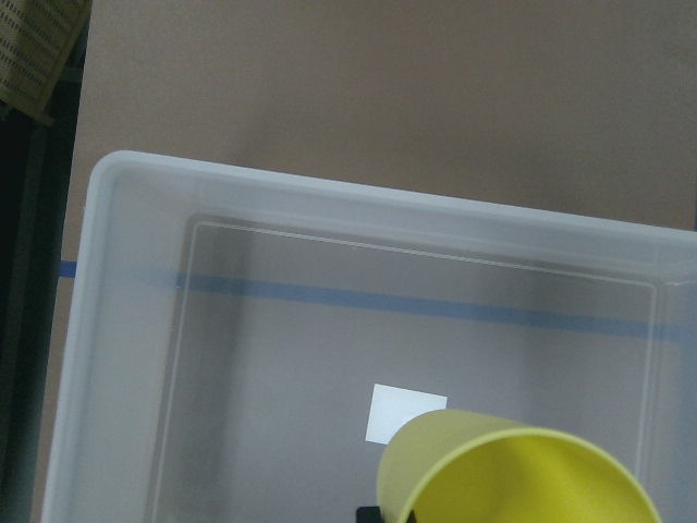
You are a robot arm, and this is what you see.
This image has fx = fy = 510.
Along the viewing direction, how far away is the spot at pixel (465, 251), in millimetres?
309 millimetres or so.
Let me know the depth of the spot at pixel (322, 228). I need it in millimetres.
Approximately 305 millimetres.
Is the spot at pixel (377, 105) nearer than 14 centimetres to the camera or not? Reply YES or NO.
NO
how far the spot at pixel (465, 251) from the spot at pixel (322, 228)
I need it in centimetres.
About 8.8 centimetres apart.
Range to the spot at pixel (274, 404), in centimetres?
It's roughly 30.4 centimetres from the lens.
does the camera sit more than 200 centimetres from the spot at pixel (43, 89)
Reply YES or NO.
NO
